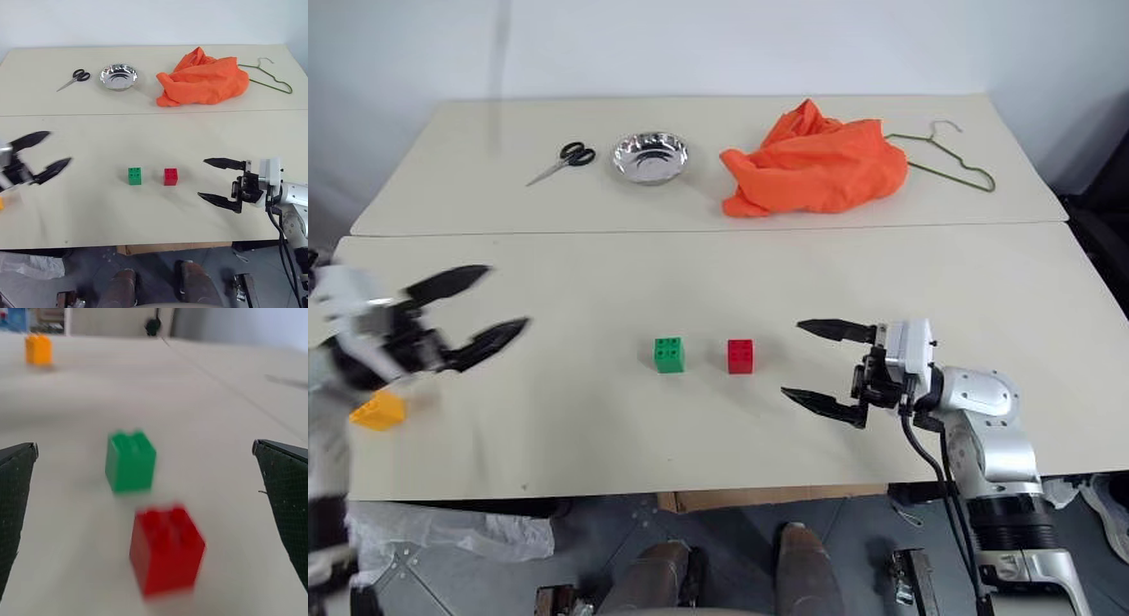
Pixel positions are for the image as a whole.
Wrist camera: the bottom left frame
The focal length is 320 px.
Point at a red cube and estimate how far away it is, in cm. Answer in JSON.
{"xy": [166, 550], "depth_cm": 16.1}
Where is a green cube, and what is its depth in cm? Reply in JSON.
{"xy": [130, 462], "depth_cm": 24.2}
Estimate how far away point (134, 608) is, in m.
0.176
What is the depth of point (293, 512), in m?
0.081
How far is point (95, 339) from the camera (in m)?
0.735
